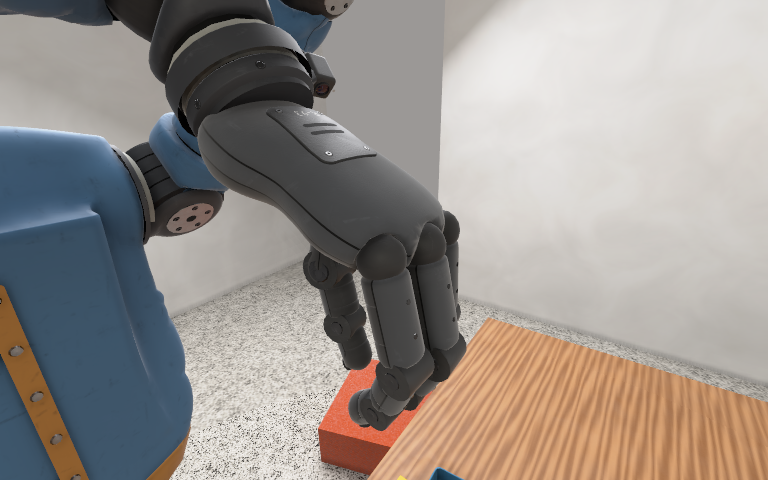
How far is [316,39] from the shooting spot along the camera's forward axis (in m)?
0.36

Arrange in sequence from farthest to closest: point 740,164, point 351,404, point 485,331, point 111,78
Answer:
point 111,78
point 740,164
point 485,331
point 351,404

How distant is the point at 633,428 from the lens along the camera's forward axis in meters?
0.69

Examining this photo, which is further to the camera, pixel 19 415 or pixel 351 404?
pixel 19 415

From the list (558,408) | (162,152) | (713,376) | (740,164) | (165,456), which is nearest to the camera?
(162,152)

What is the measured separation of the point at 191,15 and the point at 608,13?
2207 mm

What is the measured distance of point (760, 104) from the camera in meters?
1.50

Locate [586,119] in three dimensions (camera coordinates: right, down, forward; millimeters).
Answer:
(1094, -651, 1876)

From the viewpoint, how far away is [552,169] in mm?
2041

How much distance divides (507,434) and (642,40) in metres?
1.93

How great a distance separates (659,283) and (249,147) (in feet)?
7.78

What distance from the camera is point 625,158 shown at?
5.995ft

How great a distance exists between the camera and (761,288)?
1669mm

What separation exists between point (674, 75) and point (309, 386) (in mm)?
2344

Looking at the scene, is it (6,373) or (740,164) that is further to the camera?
(740,164)

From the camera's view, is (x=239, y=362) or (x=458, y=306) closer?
(x=458, y=306)

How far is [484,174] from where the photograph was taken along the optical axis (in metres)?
2.28

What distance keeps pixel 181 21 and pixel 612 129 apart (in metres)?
2.17

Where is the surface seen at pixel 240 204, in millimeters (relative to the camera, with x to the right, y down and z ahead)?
(-1143, -283, 2767)

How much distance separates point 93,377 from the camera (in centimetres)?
36.5

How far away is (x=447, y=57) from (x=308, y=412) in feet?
7.19

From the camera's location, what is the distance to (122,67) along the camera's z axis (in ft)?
6.54

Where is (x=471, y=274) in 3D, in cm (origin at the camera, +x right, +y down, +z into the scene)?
(64.2, 25.3, 254.7)
